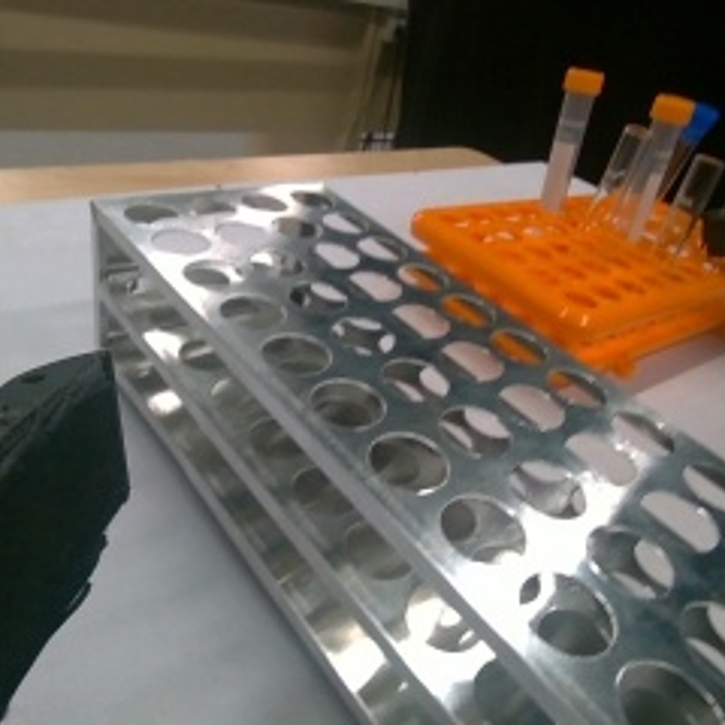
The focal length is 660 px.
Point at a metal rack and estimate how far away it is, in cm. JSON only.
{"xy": [527, 566], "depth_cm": 13.2}
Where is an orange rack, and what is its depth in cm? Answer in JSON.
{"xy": [614, 294], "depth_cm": 33.1}
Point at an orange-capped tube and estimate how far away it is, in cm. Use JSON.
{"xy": [584, 83], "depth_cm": 37.8}
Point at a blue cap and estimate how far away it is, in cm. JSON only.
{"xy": [705, 119], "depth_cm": 39.1}
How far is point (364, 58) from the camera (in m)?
1.84
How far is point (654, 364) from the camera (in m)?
0.38
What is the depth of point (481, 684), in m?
0.14
